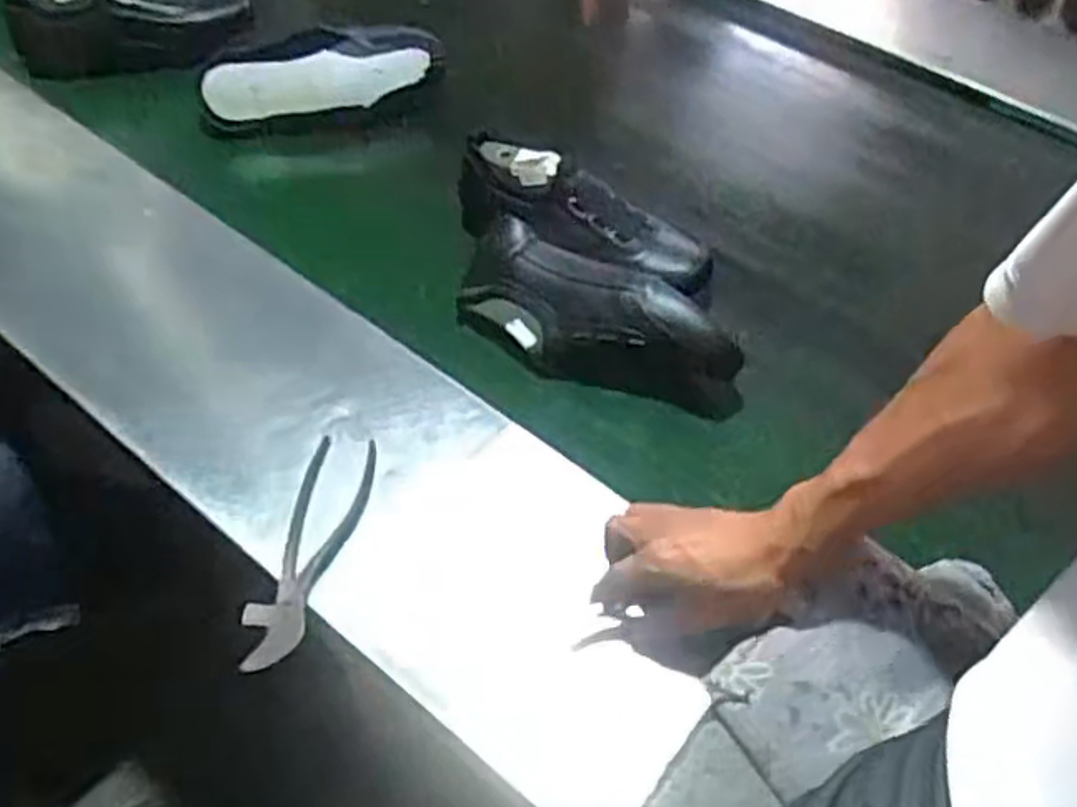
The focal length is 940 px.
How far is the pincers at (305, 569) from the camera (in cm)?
69.6
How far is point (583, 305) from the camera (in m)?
0.814
